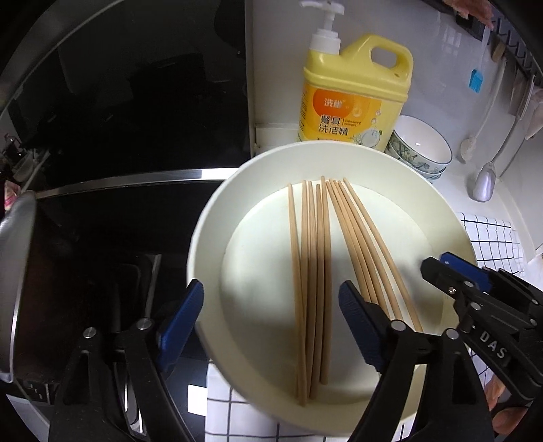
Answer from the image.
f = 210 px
(1) Which is the more distant of the spot at (258, 380) and the spot at (268, 250)?
Solution: The spot at (268, 250)
(2) Depth-wise, which is further back, the spot at (199, 126) or the spot at (317, 348)?
Solution: The spot at (199, 126)
(3) Camera-to-spot at (292, 210) range?
Solution: ~23.5 centimetres
(4) How far would I have to move to get from the spot at (273, 317) to the spot at (220, 145) in a straight line?
Solution: ~22.3 centimetres
(5) How far away does the spot at (220, 145) sit from the point where this was shot?
Solution: ~26.4 centimetres
(6) how far between the spot at (268, 250) and the spot at (199, 126)
Solution: ~17.9 centimetres
